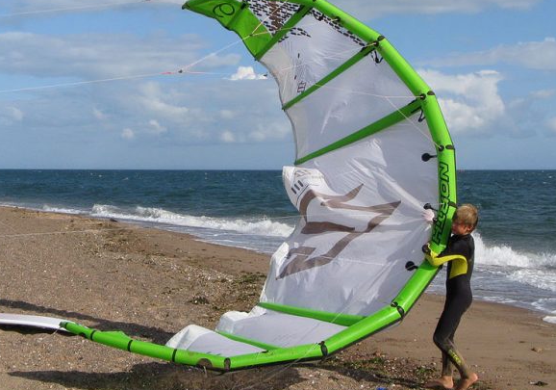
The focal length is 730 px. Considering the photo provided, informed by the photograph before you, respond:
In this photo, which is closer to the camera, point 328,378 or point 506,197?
point 328,378

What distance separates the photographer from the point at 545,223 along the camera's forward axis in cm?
2643

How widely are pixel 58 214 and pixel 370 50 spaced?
21813 mm

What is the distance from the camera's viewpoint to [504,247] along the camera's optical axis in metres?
18.9

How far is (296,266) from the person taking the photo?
6.57 metres

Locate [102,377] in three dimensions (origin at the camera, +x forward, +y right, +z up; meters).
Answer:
(5.80, -1.40, -1.45)

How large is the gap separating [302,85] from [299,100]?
0.16m

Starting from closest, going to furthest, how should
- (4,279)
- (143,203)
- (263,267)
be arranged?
1. (4,279)
2. (263,267)
3. (143,203)

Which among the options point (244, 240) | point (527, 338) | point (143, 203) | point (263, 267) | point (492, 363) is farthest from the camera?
point (143, 203)

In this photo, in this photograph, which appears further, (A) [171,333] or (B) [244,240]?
(B) [244,240]

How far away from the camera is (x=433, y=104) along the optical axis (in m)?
5.64

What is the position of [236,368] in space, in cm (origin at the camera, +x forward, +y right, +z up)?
(501, -29, -118)

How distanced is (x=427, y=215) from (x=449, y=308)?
0.74 m

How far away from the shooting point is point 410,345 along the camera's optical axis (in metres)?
7.63

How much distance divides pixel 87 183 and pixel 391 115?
7280cm

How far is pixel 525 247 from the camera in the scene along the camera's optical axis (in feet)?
63.5

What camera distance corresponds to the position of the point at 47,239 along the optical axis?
50.8 ft

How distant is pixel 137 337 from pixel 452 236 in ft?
10.9

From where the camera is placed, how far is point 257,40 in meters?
6.98

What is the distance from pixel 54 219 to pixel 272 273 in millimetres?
17294

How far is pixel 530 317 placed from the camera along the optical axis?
9.81 meters

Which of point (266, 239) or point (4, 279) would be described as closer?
point (4, 279)

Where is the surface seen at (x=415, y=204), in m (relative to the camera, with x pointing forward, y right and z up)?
(5.90, 1.09, -0.08)
